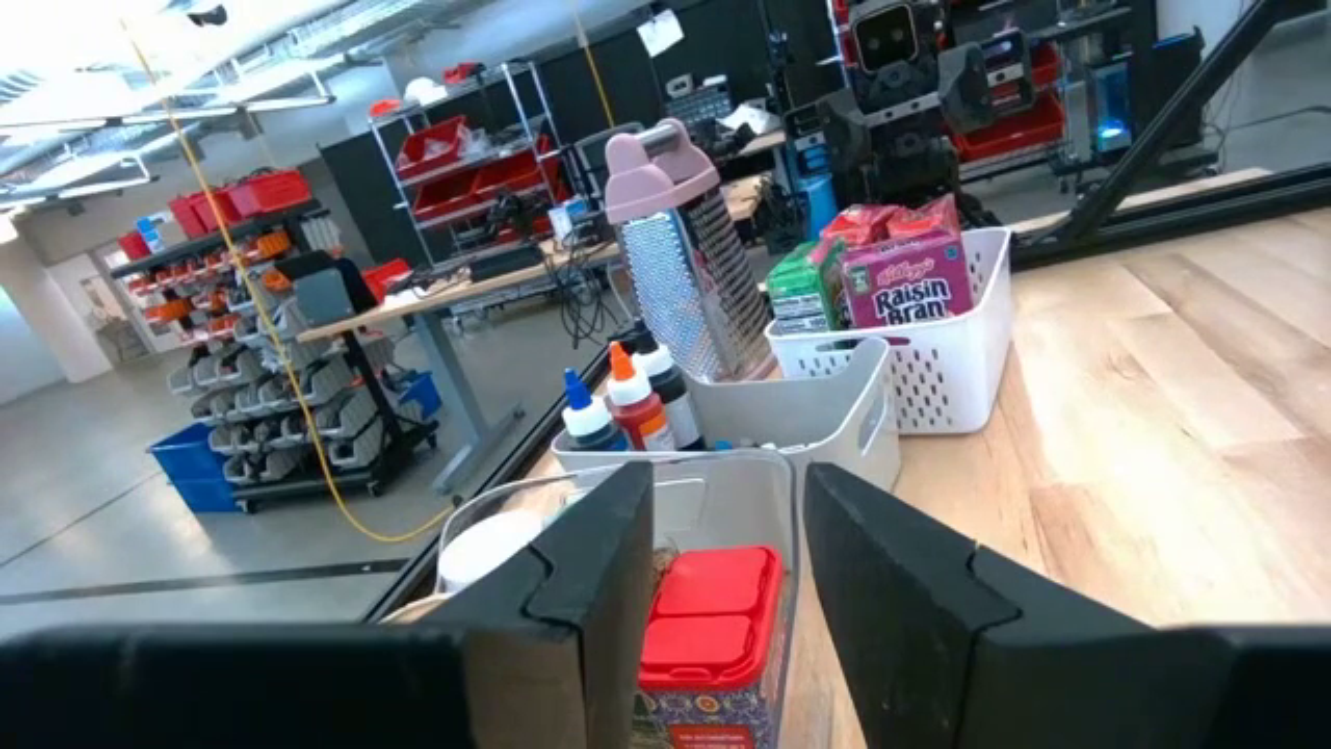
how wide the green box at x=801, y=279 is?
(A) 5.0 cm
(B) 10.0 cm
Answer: A
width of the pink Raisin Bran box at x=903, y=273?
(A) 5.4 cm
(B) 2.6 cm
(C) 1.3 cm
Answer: A
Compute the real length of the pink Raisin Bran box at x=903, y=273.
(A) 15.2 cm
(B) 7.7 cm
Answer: B
